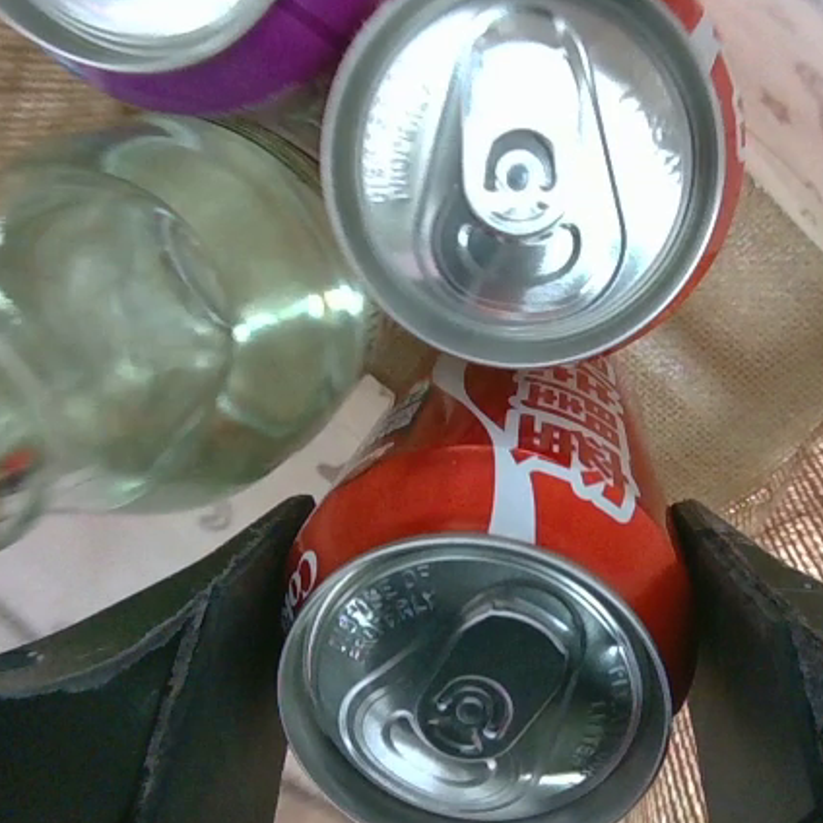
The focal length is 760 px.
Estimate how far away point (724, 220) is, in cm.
10.6
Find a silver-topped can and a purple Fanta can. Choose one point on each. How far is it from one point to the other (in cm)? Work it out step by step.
Silver-topped can: pixel (532, 121), depth ≈ 9.8 cm
Purple Fanta can: pixel (179, 33), depth ≈ 10.0 cm
Gap across the image ≈ 4.9 cm
Depth gap = 10.0 - 9.8 = 0.2 cm
Straight-line distance = √(gap across the image² + depth gap²) = √(4.9² + 0.2²) = 4.9 cm
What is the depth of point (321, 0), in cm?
10.1
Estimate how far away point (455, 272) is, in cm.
10.7
